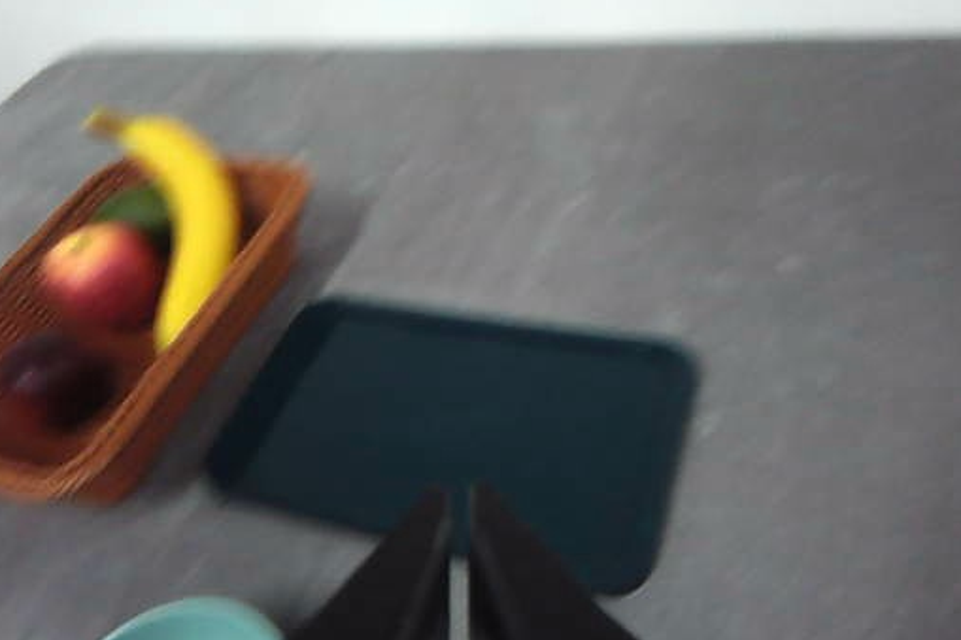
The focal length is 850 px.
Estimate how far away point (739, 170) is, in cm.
59.8
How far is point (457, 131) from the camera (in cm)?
71.0
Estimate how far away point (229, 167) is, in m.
0.626
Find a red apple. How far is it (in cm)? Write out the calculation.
Position in the image: (102, 274)
Endpoints: (101, 223), (101, 325)
Size in pixels = 325 - 223 = 102 px
True size ≈ 6.9 cm
Depth = focal length * true size / size in pixels = 850 * 6.9 / 102 = 57.5 cm
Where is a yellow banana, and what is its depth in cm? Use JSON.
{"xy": [172, 155], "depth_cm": 60.9}
